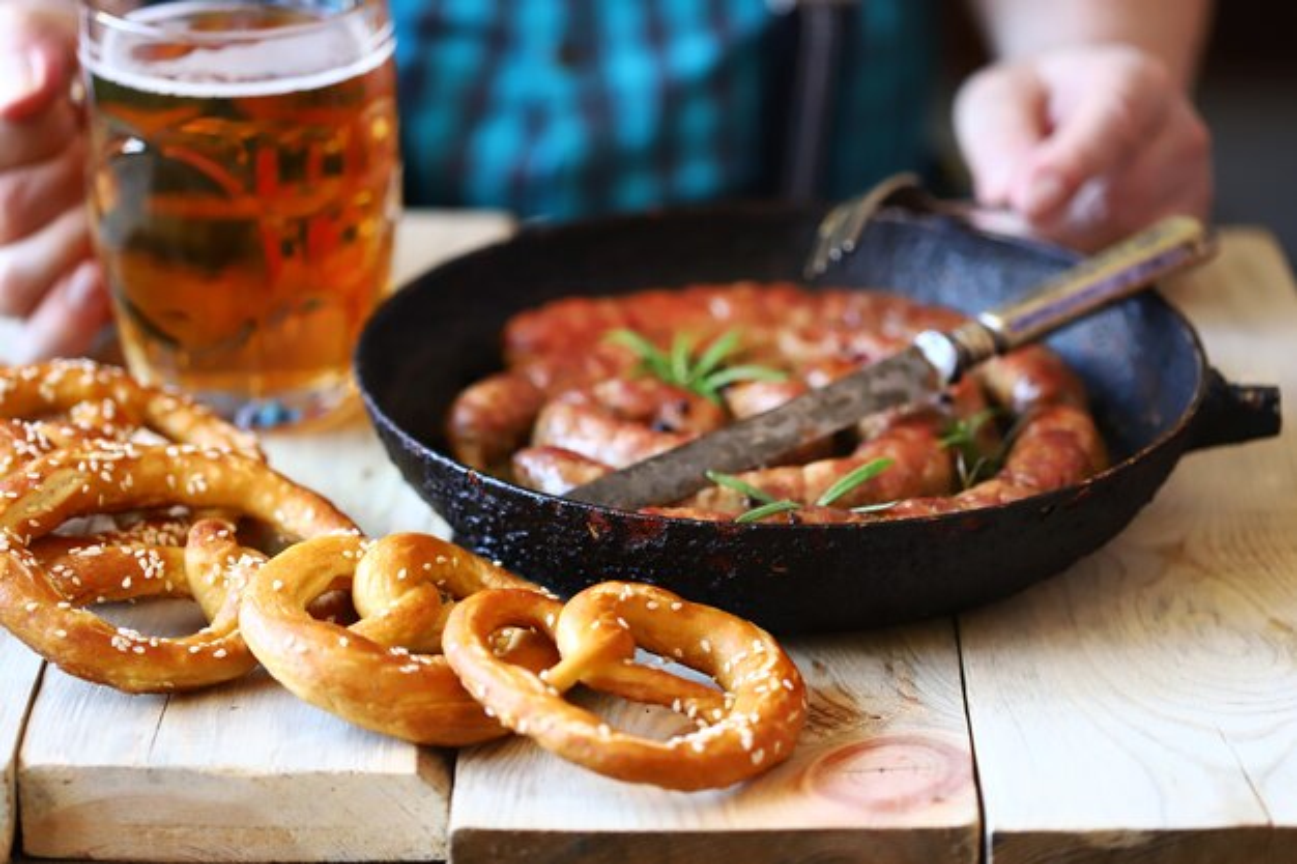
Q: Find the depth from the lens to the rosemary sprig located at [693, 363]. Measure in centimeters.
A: 90 cm
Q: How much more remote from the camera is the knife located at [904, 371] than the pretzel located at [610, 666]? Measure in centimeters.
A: 12 cm
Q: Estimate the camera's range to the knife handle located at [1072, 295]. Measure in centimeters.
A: 88 cm
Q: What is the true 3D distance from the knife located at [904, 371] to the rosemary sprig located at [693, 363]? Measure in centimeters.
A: 8 cm
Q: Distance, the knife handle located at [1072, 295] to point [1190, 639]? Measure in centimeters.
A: 13 cm
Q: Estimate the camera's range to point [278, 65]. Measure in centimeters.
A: 85 cm
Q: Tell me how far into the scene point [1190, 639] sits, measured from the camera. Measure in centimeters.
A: 79 cm
